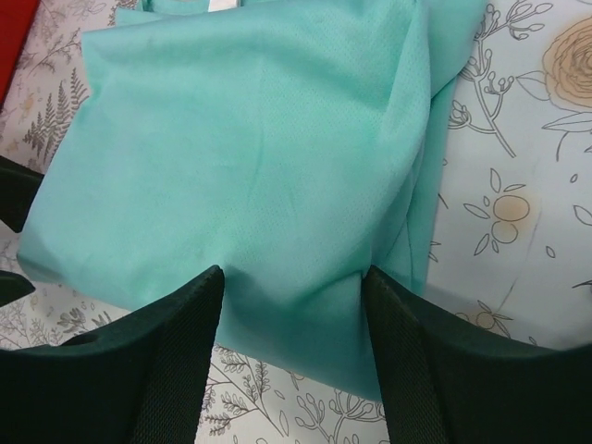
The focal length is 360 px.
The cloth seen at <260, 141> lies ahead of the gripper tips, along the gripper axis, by 5.4cm.
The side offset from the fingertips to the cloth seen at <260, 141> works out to 1.5cm to the left.
